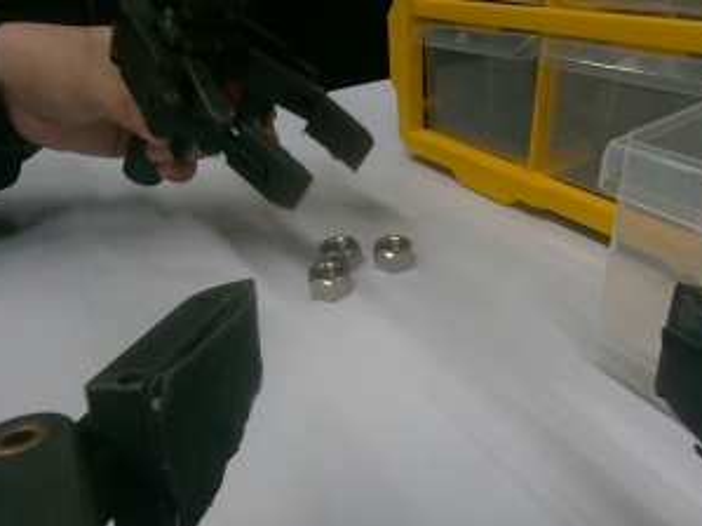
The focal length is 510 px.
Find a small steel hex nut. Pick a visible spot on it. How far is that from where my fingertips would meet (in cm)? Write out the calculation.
Where the fingertips would meet: pixel (448, 311), depth ≈ 11.2 cm
Small steel hex nut: pixel (329, 282), depth ≈ 25.7 cm
Forward = object depth - fingertip depth = 25.7 - 11.2 = 14.5 cm
Right of the fingertips ≈ -4.8 cm
Down from the fingertips ≈ -0.6 cm
Total distance = √(forward² + right² + down²) = √(14.5² + (-4.8)² + (-0.6)²) = 15.3 cm
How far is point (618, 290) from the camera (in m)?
0.179
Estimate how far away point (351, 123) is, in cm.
28.9
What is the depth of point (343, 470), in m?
0.178
